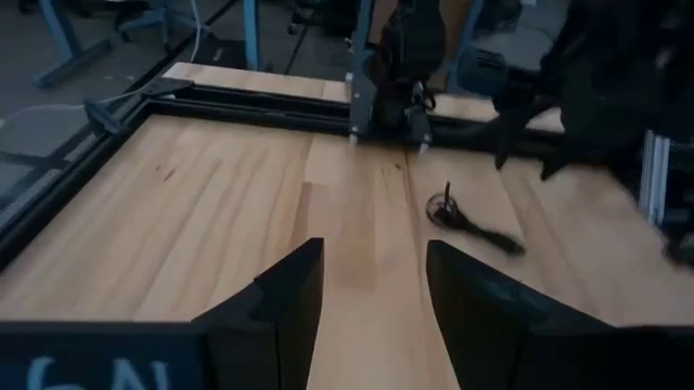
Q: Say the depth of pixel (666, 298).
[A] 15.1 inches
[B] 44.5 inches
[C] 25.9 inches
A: [A]
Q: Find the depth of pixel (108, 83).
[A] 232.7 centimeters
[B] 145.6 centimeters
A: [A]
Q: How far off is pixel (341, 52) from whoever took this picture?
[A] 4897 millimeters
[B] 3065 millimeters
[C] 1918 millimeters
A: [B]
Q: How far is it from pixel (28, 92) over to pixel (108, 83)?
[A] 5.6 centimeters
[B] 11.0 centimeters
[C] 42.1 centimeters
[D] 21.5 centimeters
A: [C]
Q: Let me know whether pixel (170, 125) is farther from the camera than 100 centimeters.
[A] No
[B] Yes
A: [A]
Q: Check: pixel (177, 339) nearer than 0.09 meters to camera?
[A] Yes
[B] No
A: [A]
